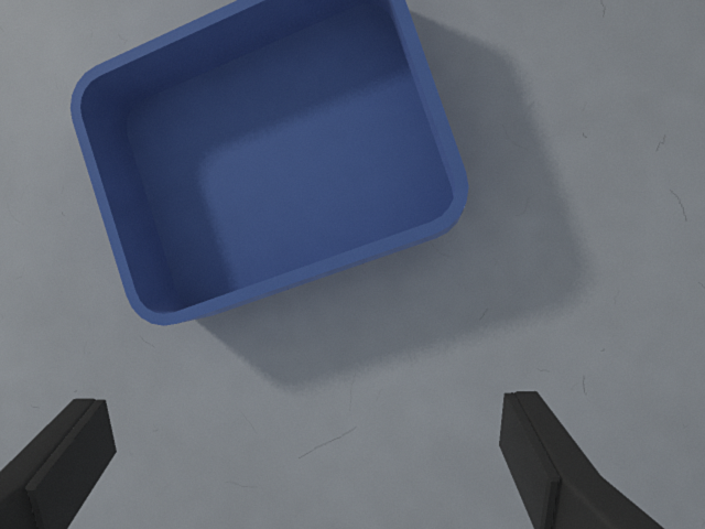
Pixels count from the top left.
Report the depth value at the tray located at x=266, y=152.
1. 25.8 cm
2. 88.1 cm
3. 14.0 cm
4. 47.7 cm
1. 25.8 cm
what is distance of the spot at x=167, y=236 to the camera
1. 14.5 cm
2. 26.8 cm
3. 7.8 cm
2. 26.8 cm
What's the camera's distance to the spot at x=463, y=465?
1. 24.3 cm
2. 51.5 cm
1. 24.3 cm
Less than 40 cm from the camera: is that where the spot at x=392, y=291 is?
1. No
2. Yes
2. Yes
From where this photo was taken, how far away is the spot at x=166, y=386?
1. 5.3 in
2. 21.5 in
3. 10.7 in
3. 10.7 in
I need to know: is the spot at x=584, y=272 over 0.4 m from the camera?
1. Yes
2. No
2. No
